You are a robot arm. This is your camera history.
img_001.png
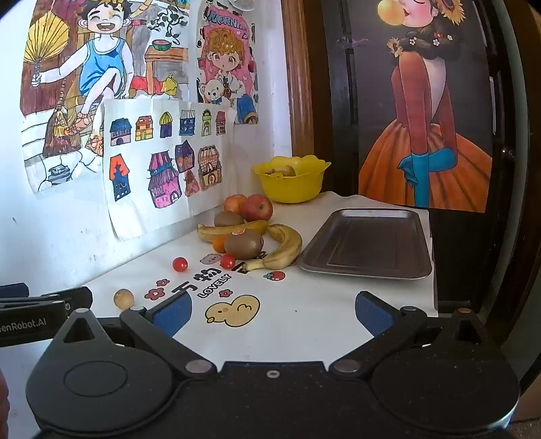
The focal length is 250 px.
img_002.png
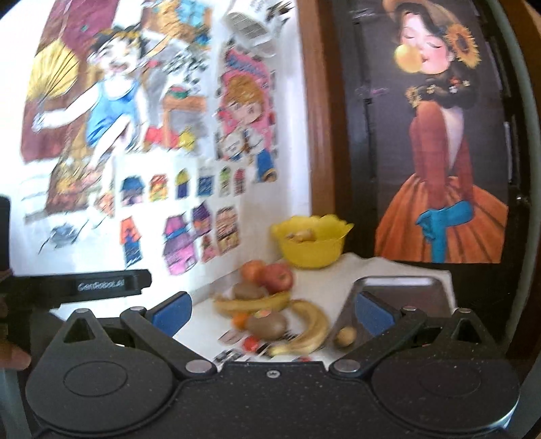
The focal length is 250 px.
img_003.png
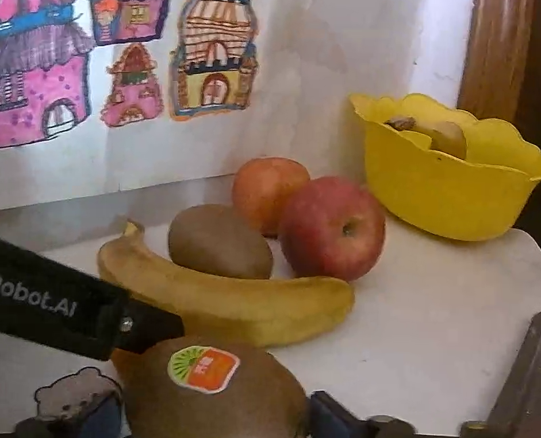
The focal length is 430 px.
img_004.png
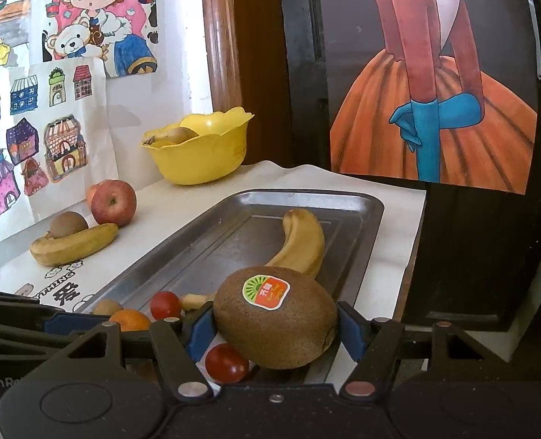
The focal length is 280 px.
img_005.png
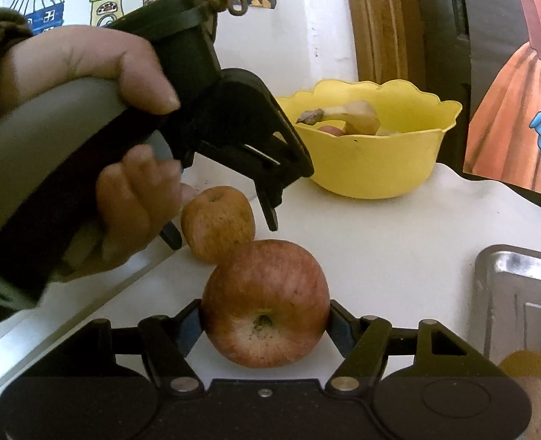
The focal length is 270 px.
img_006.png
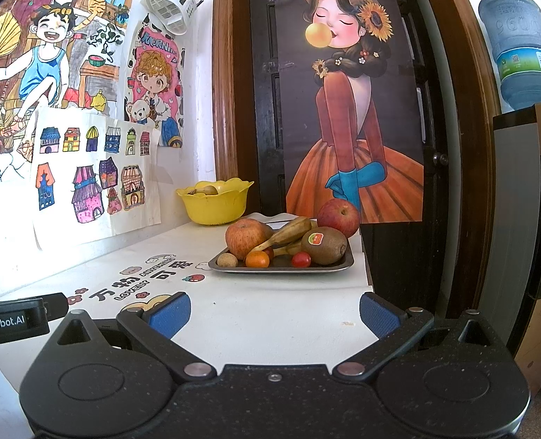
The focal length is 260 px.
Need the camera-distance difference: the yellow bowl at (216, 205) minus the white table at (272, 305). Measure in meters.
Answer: 0.405 m
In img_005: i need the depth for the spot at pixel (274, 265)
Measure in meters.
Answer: 0.112 m
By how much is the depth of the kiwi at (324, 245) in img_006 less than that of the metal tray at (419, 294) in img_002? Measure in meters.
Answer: 0.109 m
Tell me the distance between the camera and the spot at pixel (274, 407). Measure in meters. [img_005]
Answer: 0.046 m
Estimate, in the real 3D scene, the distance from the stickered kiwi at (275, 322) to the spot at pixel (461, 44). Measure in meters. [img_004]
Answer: 0.793 m
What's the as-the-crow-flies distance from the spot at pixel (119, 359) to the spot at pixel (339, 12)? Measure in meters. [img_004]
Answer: 0.807 m
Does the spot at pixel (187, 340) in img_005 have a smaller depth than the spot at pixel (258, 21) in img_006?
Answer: yep
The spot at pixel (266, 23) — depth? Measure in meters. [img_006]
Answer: 0.932 m
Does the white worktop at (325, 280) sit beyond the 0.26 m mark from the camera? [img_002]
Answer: yep
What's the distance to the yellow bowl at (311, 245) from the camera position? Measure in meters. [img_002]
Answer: 0.620 m
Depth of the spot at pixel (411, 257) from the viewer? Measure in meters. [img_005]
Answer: 0.211 m
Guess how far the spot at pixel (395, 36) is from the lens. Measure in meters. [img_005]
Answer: 0.295 m
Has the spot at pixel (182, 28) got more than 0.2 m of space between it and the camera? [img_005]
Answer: nope
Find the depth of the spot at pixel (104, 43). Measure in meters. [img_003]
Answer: 0.247 m
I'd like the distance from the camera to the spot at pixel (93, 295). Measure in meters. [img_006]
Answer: 0.291 m
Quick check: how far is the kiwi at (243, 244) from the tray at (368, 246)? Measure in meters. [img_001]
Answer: 0.223 m
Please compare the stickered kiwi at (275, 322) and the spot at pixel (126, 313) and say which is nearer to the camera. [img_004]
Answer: the stickered kiwi at (275, 322)
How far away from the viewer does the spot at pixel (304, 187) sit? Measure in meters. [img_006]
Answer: 1.050 m
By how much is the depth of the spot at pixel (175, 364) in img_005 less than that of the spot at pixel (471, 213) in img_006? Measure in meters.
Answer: 0.719 m
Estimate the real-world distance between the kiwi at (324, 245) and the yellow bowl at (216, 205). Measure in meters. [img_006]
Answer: 0.393 m
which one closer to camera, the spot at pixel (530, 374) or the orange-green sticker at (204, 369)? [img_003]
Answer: the orange-green sticker at (204, 369)
